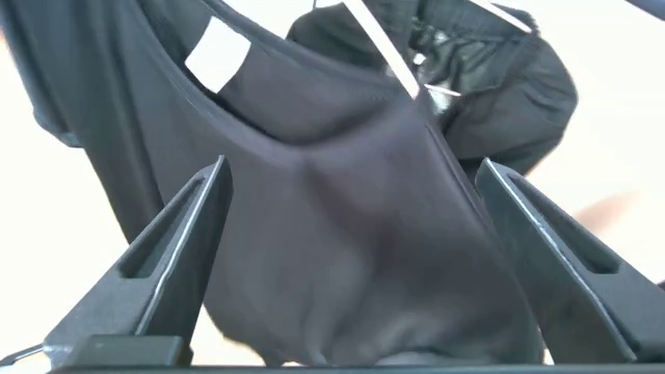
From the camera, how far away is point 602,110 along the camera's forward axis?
0.496 meters

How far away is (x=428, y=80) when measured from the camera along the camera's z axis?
0.504m

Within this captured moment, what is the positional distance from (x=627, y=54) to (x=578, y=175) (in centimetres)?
19.0

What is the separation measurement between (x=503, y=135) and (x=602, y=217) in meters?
0.239

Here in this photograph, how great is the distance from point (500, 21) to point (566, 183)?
323mm

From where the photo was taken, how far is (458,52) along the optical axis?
0.461 m

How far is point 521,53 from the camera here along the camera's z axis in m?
0.438

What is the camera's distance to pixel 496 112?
1.537 feet

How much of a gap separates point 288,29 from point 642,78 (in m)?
0.485

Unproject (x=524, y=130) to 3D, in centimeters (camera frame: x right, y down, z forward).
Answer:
(27.1, -7.5, 46.7)

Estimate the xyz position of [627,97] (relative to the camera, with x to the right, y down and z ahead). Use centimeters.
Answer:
(41.5, -12.0, 46.4)

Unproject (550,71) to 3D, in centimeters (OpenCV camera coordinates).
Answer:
(27.9, -14.3, 42.3)

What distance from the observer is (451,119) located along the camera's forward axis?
0.507m

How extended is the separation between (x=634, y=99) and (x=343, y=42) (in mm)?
409

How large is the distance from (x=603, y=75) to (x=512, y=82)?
0.518 feet

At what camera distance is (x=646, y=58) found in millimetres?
435

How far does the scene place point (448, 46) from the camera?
462 millimetres

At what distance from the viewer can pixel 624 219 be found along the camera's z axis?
51.2cm
